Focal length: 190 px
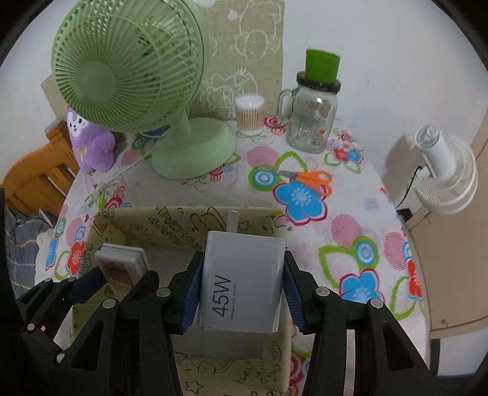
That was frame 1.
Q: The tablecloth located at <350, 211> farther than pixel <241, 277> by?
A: 164 millimetres
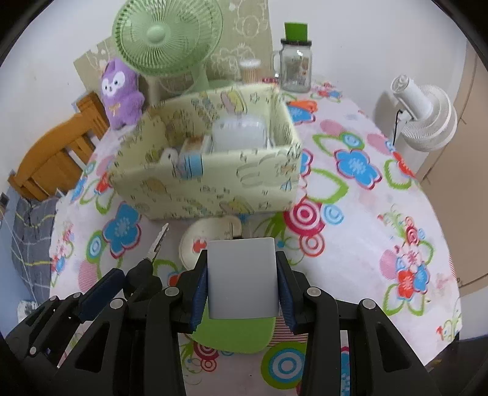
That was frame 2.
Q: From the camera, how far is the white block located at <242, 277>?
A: 96 millimetres
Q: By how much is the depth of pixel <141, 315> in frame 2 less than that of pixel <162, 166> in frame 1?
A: 257 millimetres
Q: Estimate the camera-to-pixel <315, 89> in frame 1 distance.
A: 218 millimetres
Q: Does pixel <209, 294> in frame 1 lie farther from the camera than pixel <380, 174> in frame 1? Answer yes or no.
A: no
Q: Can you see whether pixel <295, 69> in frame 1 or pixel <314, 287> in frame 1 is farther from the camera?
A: pixel <295, 69> in frame 1
